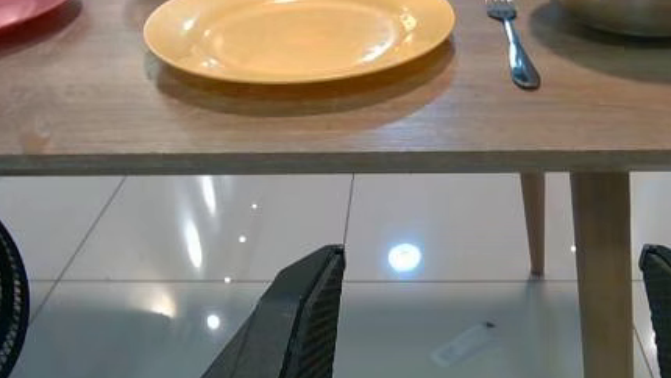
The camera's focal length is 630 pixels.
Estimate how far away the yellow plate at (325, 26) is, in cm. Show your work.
Real span: about 19.9 cm
Opposite edges: (144, 26), (451, 26)
Span in the image = 451 - 144 = 307 px
Distance from the camera = focal length * real span / span in the image = 630 * 19.9 / 307 = 40.8 cm
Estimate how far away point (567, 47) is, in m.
0.424
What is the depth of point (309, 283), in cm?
8.5
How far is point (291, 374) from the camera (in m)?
0.069
